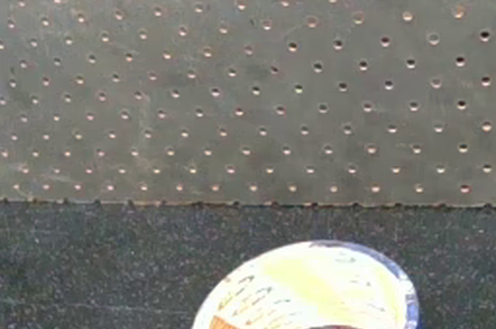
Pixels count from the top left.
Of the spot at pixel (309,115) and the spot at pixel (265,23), the spot at pixel (309,115) is lower.
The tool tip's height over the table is 16 centimeters.
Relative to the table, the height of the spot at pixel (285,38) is 11 centimeters.
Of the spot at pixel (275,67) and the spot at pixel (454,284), the spot at pixel (454,284) is lower.
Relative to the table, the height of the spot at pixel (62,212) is 0 centimeters.
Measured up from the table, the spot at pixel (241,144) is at 4 centimeters.
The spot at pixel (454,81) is 8 centimeters above the table.
